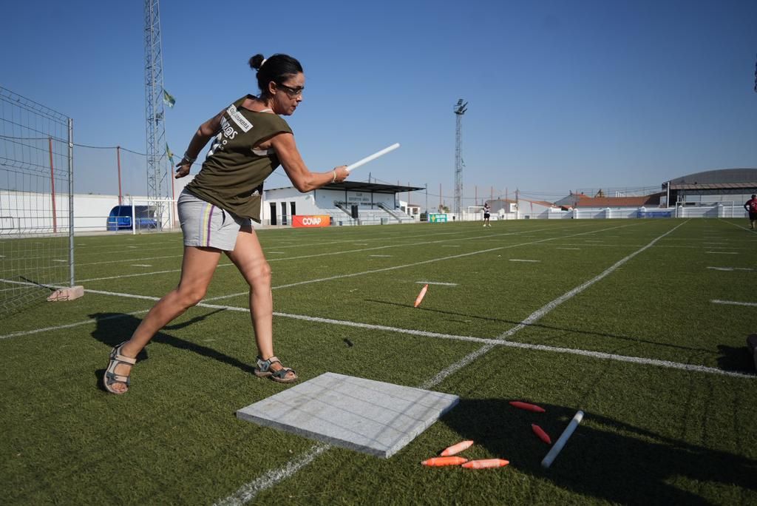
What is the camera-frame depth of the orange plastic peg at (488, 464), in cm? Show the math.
Opposite edges: (461, 465), (509, 462)
Actual size across the view ≈ 21.7 cm
Size in the image = √((509 − 461)² + (465 − 462)²) = 48 px
Focal length ≈ 480 px
Distance = focal length × actual size ÷ size in the image = 480 × 21.7 ÷ 48 = 217.0 cm
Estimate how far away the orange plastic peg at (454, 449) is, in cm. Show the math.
Opposite edges: (439, 455), (473, 442)
Actual size across the view ≈ 17.6 cm
Size in the image = √((473 − 439)² + (455 − 442)²) = 36 px
Distance = focal length × actual size ÷ size in the image = 480 × 17.6 ÷ 36 = 234.7 cm
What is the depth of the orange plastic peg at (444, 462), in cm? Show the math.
Opposite edges: (421, 462), (467, 460)
Actual size across the view ≈ 21.1 cm
Size in the image = √((467 − 421)² + (462 − 460)²) = 46 px
Distance = focal length × actual size ÷ size in the image = 480 × 21.1 ÷ 46 = 220.2 cm
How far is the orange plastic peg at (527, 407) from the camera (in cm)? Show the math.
Opposite edges: (509, 402), (545, 410)
Actual size across the view ≈ 21.1 cm
Size in the image = √((545 − 509)² + (410 − 402)²) = 37 px
Distance = focal length × actual size ÷ size in the image = 480 × 21.1 ÷ 37 = 273.7 cm
